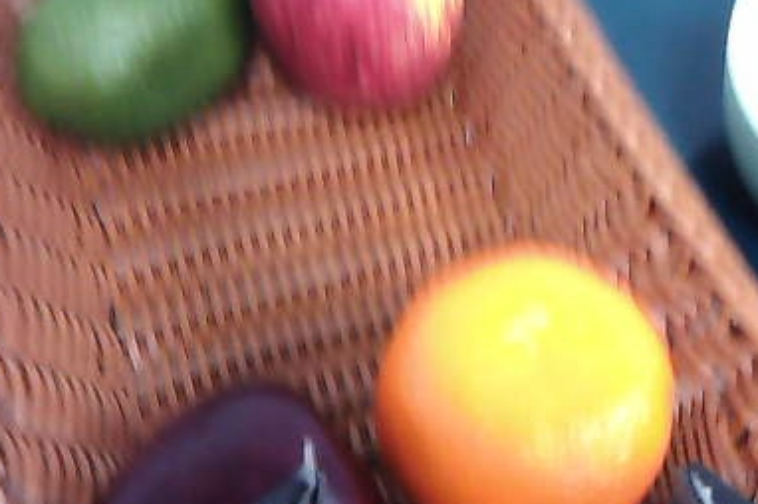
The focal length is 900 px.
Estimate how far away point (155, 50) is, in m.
0.28
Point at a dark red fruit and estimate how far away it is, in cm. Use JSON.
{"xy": [211, 463], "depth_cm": 19.4}
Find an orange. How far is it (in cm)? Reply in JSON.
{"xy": [524, 387], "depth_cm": 21.0}
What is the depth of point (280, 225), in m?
0.30
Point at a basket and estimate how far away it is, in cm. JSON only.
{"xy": [106, 288], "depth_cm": 27.8}
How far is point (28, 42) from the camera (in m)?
0.27
